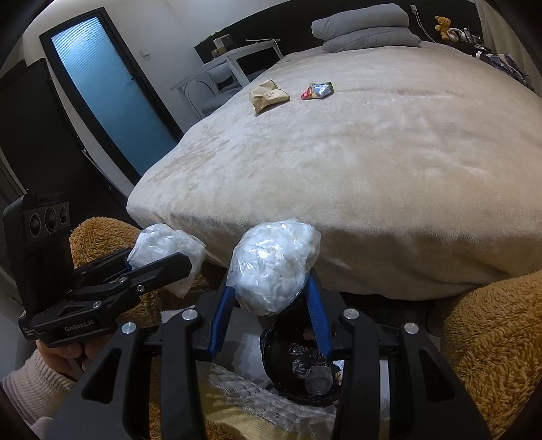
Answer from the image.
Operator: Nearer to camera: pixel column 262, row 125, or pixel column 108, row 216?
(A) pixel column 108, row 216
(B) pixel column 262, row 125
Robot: B
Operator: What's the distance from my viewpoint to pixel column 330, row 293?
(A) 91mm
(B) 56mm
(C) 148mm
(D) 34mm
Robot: A
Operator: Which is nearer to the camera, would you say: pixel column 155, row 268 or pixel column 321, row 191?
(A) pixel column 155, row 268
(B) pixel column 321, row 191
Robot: A
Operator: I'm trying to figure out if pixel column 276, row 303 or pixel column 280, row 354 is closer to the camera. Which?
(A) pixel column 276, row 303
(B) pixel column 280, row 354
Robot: A
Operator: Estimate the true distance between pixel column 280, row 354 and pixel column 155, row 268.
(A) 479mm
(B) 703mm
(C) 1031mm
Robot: A
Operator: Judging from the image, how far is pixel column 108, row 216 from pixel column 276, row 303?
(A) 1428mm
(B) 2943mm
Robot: A
